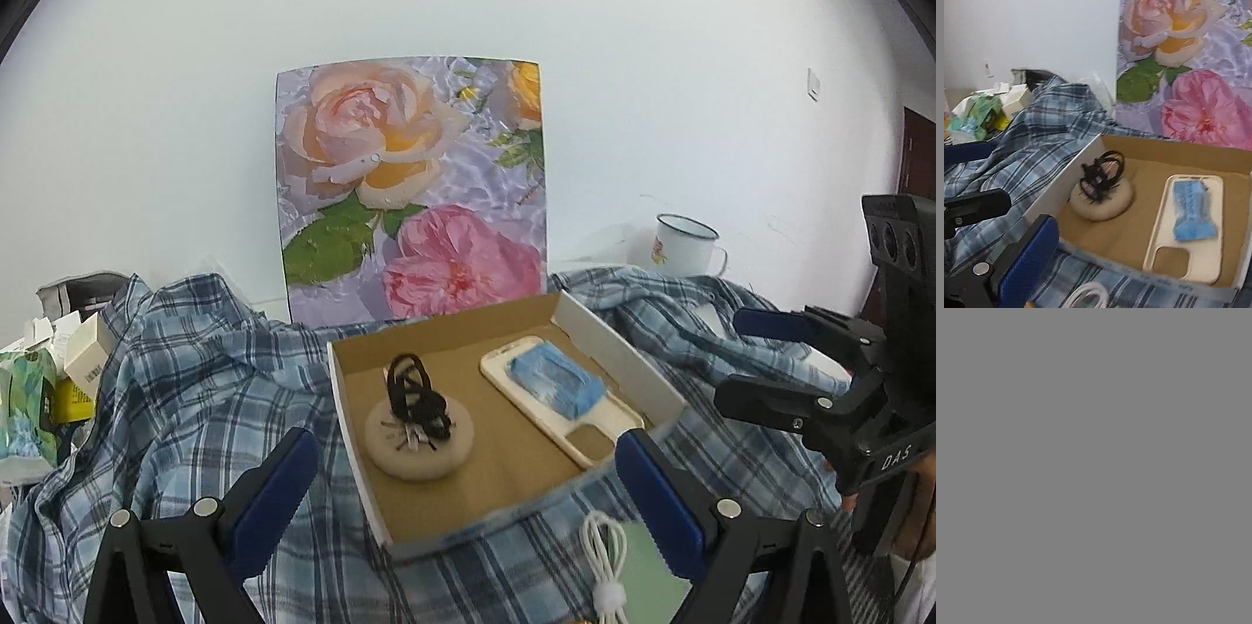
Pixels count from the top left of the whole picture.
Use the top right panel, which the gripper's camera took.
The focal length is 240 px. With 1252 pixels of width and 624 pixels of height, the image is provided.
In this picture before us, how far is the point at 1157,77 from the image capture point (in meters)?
0.389

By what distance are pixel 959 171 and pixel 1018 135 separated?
0.504ft

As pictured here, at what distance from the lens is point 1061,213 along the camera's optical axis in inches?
12.68

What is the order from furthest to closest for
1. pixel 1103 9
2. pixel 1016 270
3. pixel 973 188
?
1. pixel 1103 9
2. pixel 973 188
3. pixel 1016 270

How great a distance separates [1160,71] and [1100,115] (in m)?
0.162

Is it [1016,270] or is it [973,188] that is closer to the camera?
[1016,270]

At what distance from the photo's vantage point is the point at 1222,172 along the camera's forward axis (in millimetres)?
294

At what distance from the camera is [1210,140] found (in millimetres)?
347

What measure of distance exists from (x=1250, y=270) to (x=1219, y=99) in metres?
0.243

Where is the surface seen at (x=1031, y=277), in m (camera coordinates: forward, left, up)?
(0.085, 0.029, -0.048)

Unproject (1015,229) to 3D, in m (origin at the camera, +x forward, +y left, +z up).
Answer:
(0.298, 0.111, -0.097)

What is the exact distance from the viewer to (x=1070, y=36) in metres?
0.593

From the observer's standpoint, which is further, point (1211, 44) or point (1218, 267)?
point (1211, 44)

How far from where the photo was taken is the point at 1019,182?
1.311ft

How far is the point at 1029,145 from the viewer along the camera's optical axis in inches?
19.23

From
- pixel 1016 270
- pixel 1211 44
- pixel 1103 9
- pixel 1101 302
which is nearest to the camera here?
pixel 1016 270

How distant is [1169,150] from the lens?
32.8cm

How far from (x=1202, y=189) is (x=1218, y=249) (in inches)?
2.64

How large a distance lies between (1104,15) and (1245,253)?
527mm

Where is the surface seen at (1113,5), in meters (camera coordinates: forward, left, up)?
(0.460, -0.017, 0.321)

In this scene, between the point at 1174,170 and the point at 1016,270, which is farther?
the point at 1174,170

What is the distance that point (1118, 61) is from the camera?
0.444 metres

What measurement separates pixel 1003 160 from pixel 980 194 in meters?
0.342
